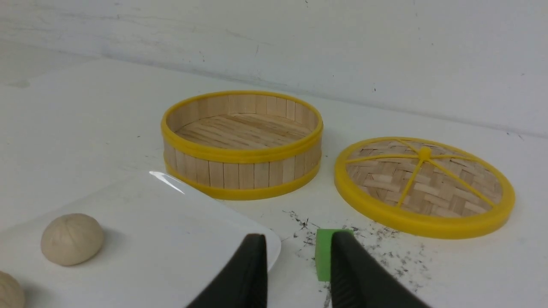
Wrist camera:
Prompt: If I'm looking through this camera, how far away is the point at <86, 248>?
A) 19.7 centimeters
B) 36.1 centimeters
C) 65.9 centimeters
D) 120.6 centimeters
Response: B

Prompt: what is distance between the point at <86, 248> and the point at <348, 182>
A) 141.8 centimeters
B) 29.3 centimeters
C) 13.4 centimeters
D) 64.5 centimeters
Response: B

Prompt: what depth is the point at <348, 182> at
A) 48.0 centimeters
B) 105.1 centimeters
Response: A

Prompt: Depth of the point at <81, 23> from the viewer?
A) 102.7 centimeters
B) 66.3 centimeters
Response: A

